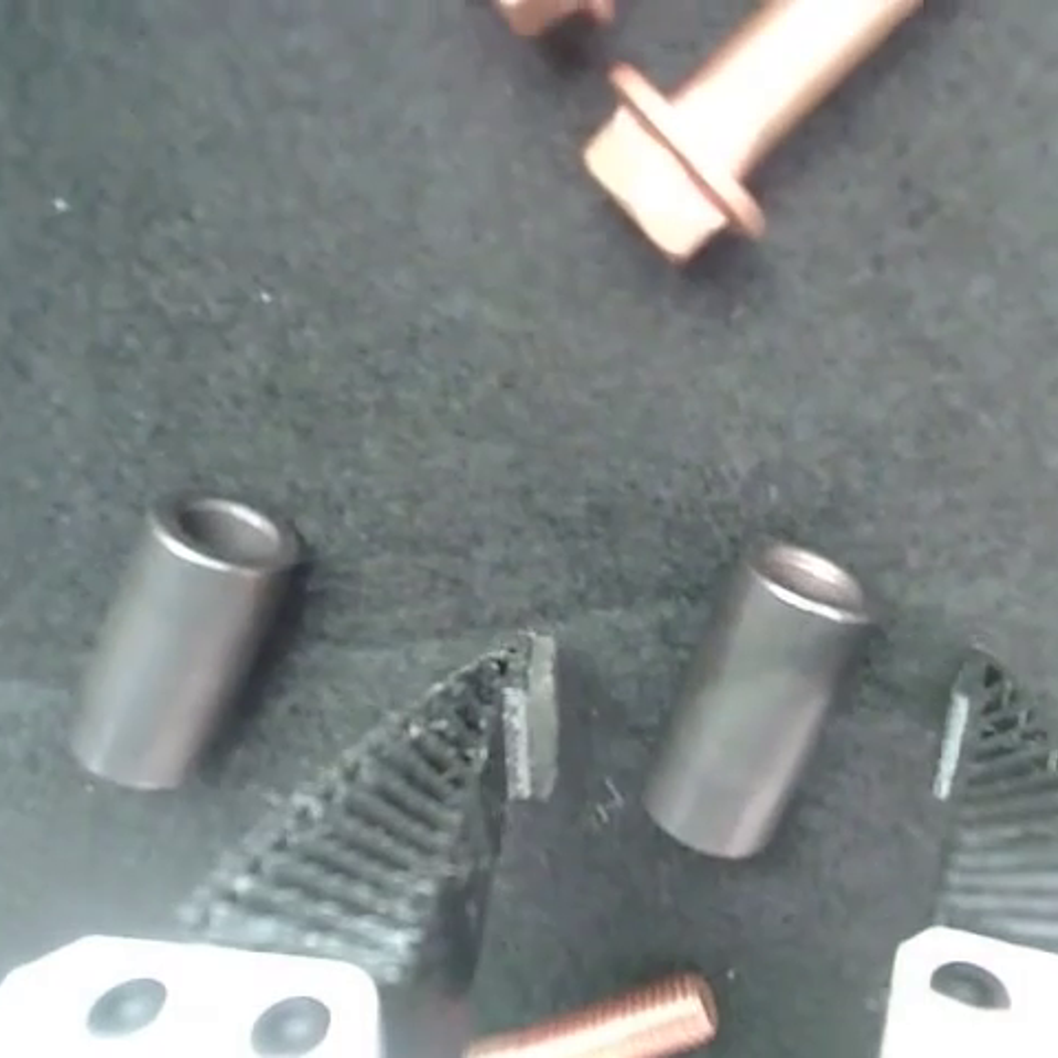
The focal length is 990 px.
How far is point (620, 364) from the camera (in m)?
0.119
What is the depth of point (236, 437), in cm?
12.8
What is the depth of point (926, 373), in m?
0.114
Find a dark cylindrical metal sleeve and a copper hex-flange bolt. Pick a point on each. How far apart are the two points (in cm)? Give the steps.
Dark cylindrical metal sleeve: pixel (757, 704), depth ≈ 11.8 cm
Copper hex-flange bolt: pixel (752, 113), depth ≈ 10.3 cm
Difference in the image plane ≈ 6.4 cm
Depth difference = 11.8 - 10.3 = 1.5 cm
Total distance = √(difference in the image plane² + depth difference²) = √(6.4² + 1.5²) = 6.6 cm
